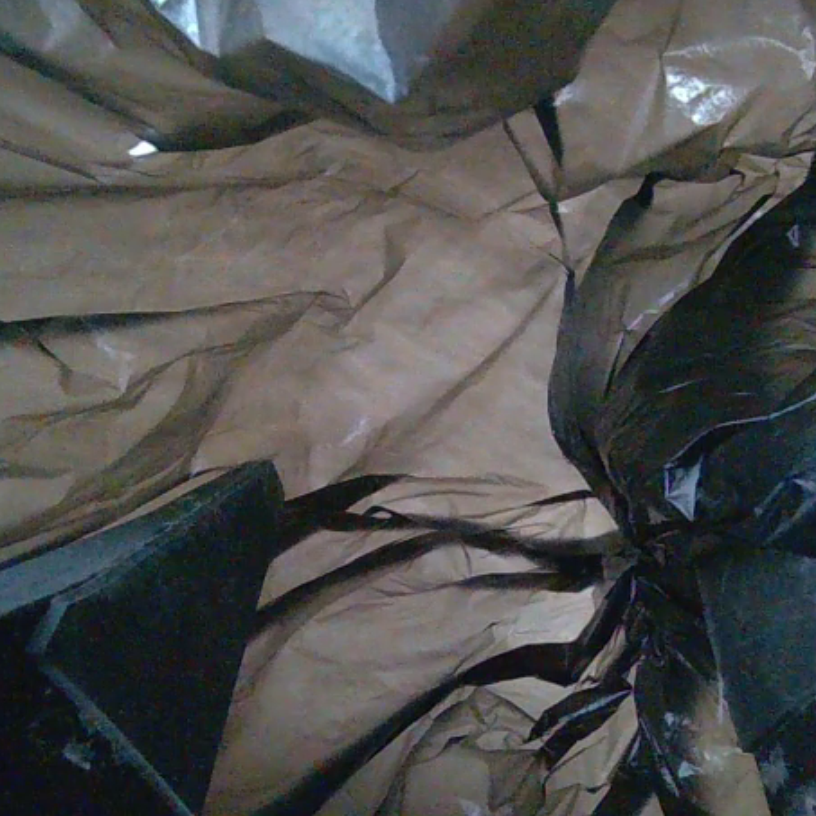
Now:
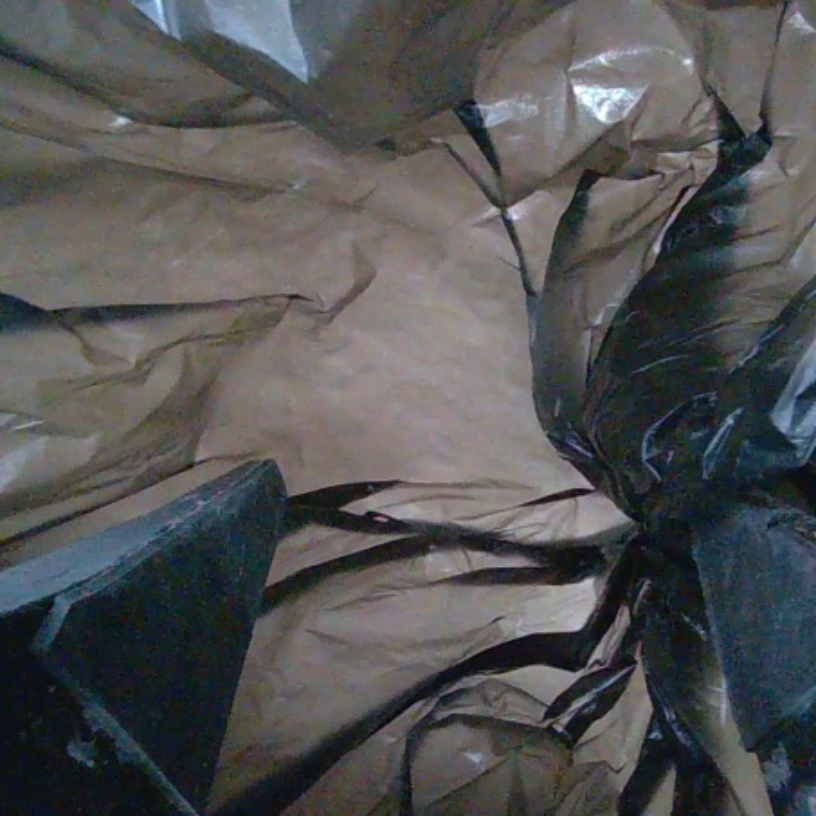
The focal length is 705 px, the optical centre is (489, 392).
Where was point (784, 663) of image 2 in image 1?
on the gripper
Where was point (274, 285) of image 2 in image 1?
[295, 282]
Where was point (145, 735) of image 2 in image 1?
on the gripper
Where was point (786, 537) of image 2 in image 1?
on the gripper
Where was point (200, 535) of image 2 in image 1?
on the gripper
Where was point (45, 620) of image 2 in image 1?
on the gripper
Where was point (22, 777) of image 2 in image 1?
on the gripper
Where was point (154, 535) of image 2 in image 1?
on the gripper
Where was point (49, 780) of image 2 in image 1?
on the gripper
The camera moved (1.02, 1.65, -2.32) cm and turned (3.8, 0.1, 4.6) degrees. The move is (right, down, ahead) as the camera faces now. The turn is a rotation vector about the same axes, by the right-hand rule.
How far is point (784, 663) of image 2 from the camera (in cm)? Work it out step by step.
Match in image 1: it moves with the camera, so can't triangulate
Depth by eye: about 10.1 cm
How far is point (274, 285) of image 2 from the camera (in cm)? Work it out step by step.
Match in image 1: (295, 282)
Lens distortion: small
Corrected for the turn = (295, 282) rotated by (-3.8, -0.1, -4.6) degrees = (289, 345)
Shift in y = 345 - 285 = 60 px
Pixels from centre = 345 - 392 = -47 px
Depth = (focal length * move down - pixels from centre * move ahead) / shift = (705 * 1.65 - (-47) * (-2.32)) / 60 = (1163.25 - 109.04) / 60 = 1054.21 / 60 = 17.6 cm
